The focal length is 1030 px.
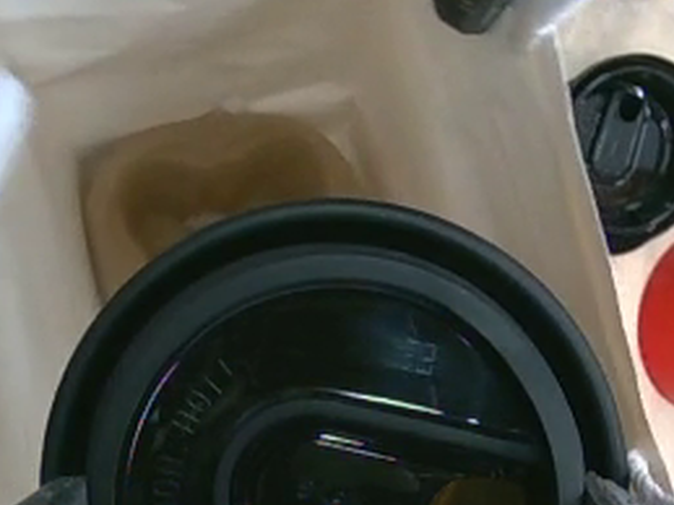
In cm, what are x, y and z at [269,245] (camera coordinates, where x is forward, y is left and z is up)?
(15.1, 1.0, 0.1)

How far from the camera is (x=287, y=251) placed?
149mm

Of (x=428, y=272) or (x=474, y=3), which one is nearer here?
(x=428, y=272)

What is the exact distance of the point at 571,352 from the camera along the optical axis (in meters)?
0.148

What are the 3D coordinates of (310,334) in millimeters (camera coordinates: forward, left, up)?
(147, 4, -12)

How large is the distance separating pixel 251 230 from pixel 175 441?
0.032 metres

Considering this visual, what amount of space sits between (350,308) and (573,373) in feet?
0.111

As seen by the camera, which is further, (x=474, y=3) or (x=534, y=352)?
(x=474, y=3)

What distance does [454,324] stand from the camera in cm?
14.8

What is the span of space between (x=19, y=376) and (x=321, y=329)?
1.013 feet

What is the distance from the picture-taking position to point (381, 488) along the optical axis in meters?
0.145

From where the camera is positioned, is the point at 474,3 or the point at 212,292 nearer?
the point at 212,292

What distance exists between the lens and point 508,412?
147mm

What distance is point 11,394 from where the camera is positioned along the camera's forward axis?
42.4 centimetres

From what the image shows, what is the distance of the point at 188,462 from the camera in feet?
0.468

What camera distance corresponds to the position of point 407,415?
144mm

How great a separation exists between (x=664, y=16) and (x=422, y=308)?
454 mm

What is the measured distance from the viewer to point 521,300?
0.489 ft

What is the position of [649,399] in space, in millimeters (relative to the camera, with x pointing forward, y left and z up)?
(561, -173, -82)

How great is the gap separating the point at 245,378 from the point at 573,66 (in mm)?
422

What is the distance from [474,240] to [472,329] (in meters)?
0.013
